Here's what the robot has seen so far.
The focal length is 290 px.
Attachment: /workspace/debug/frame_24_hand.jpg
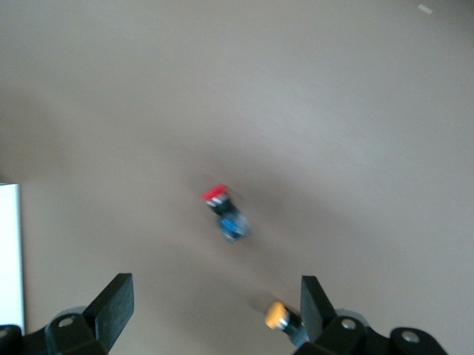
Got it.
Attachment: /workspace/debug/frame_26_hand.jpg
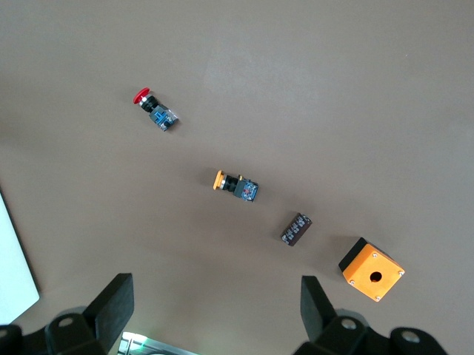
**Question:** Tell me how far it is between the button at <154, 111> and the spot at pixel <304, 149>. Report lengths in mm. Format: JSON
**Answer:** {"value_mm": 279}

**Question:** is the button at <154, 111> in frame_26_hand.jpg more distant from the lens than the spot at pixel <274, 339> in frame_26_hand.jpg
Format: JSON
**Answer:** {"value": false}

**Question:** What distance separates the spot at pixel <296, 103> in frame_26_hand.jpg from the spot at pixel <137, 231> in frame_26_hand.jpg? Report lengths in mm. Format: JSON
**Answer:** {"value_mm": 405}

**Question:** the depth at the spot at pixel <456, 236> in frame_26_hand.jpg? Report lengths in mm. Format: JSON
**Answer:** {"value_mm": 550}

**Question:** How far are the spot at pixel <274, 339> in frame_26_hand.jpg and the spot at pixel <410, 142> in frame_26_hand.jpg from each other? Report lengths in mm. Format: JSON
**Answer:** {"value_mm": 491}

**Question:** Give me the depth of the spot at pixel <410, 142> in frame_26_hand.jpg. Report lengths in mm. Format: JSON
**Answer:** {"value_mm": 520}

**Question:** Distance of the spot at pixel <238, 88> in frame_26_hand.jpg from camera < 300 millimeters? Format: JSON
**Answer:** {"value": false}

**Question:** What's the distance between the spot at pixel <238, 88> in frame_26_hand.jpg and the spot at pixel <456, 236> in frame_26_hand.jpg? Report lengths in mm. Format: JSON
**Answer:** {"value_mm": 505}

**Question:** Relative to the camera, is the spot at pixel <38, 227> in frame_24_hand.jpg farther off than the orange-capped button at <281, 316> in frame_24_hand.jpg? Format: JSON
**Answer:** {"value": true}

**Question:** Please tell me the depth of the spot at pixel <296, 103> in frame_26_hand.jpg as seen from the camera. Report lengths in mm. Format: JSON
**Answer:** {"value_mm": 518}

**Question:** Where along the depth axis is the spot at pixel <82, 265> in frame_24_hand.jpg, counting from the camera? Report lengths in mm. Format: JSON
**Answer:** {"value_mm": 491}

